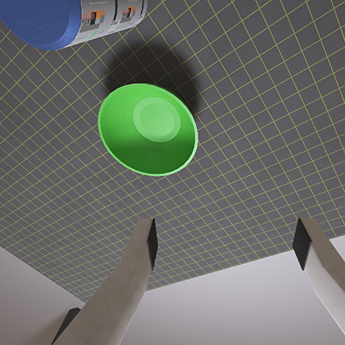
Pointing the fingers straight at the can at pixel (67, 13) calls for a shift of 3.3 in to the left and 3.6 in up.
The range from the camera to the bowl at pixel (148, 129) is 12.5 in.
The axial distance from the jaws to the can at pixel (67, 13) is 2.7 in.
With the gripper as reference, the bowl at pixel (148, 129) sits to the left.
